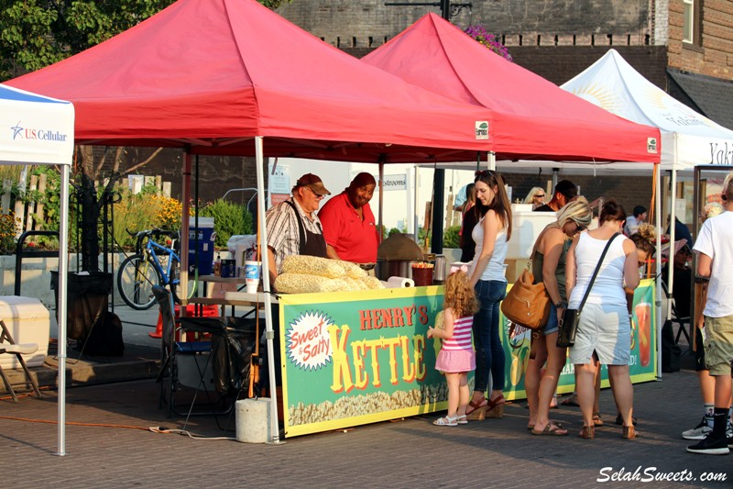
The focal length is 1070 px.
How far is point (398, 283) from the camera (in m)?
9.719
